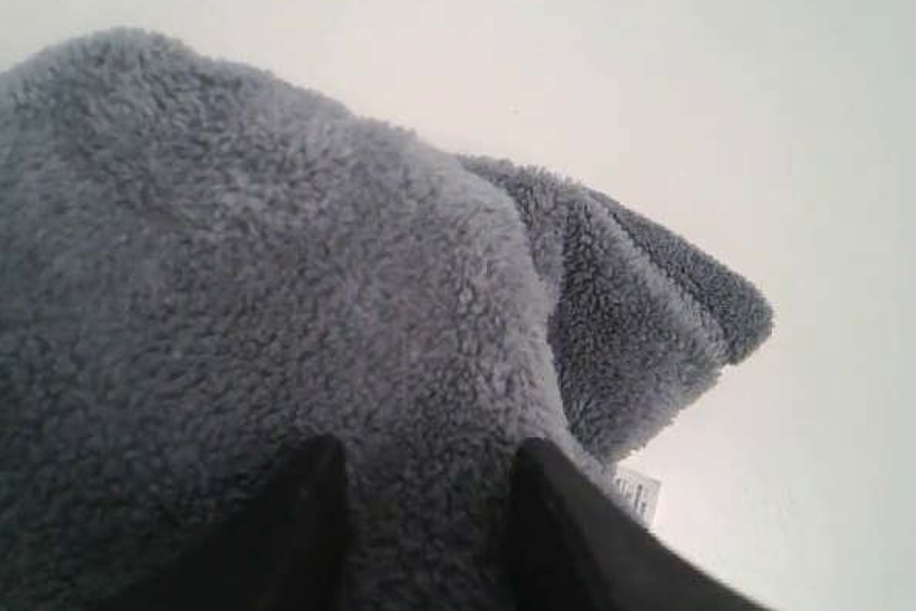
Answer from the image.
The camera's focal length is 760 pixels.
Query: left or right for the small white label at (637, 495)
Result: right
